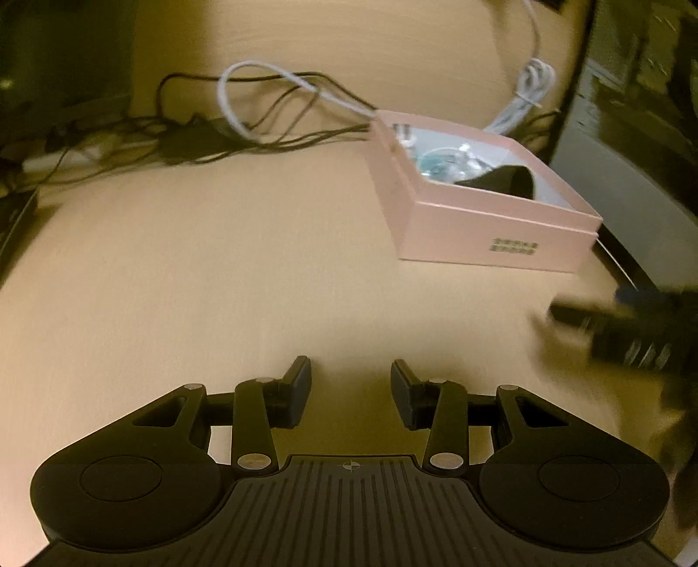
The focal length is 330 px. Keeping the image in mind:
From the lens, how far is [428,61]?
35.9 centimetres

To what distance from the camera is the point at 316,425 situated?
153 mm

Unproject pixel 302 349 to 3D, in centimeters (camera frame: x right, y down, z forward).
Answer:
(-2.5, 3.4, 18.5)

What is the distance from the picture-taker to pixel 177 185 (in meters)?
0.298

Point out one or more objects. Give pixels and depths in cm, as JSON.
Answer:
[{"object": "pink box", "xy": [489, 227], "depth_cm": 23.4}, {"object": "wooden desk", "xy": [196, 271], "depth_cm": 21.6}]

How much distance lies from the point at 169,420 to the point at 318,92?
40.9cm

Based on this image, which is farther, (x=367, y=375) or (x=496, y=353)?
(x=496, y=353)

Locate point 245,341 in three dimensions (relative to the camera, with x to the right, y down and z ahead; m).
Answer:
(-0.059, 0.030, 0.183)

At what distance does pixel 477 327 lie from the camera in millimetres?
213

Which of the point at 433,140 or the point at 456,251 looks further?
the point at 433,140

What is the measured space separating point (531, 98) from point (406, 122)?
0.673 ft

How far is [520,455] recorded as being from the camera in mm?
57

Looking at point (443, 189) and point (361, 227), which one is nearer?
point (443, 189)

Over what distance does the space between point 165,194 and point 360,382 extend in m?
0.264

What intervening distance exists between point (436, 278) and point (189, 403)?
0.668 feet

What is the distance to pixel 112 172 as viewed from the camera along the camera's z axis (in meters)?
0.311

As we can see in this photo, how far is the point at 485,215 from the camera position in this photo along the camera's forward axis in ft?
0.741

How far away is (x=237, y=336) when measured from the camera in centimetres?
18.4
